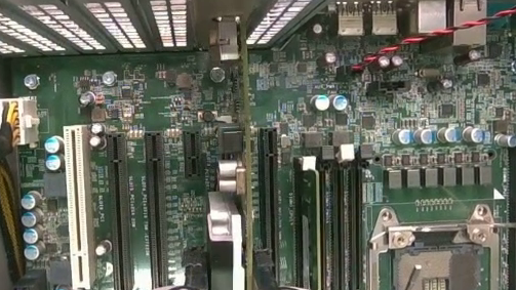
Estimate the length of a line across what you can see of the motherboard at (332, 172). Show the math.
Physical span: about 28.0 cm
Opposite edges: (19, 150), (511, 186)
Span in pixels = sqrt((511 - 19)^2 + (186 - 150)^2) = 493 px
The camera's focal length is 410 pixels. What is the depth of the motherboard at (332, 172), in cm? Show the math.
Distance from the camera = focal length * physical span / span in pixels = 410 * 28.0 / 493 = 23.3 cm
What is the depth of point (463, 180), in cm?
22.2
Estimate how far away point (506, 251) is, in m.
0.233
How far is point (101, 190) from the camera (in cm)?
22.2
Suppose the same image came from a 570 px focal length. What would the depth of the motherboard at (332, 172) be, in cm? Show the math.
Distance from the camera = focal length * physical span / span in pixels = 570 * 28.0 / 493 = 32.4 cm
